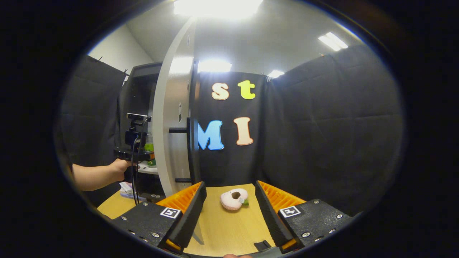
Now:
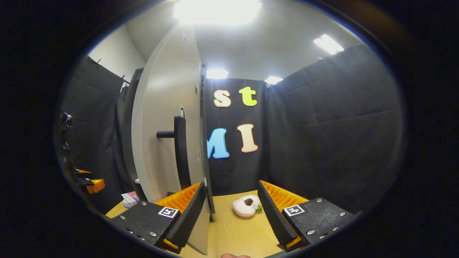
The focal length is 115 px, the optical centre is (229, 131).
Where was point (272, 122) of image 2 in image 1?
[270, 116]
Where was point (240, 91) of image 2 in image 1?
[239, 84]
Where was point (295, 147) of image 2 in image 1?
[290, 143]
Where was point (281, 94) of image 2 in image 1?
[280, 88]
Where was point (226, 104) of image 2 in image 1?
[224, 96]
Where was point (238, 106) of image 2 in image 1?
[236, 99]
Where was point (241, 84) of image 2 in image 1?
[241, 77]
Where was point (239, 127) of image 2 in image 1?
[235, 120]
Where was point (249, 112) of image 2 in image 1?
[246, 105]
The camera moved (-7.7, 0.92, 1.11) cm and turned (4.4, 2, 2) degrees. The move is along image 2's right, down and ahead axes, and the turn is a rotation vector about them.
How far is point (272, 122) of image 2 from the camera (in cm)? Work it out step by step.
Match in image 1: (270, 116)
Lens distortion: small
Corrected for the turn = (270, 116) rotated by (-4.4, -2, -2) degrees = (265, 124)
Shift in x = 265 − 272 = -7 px, too small to triangulate
Depth ≈ 110.6 cm
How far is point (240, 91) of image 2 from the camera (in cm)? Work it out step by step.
Match in image 1: (239, 84)
Lens distortion: too large to triangulate
Depth ≈ 128.2 cm
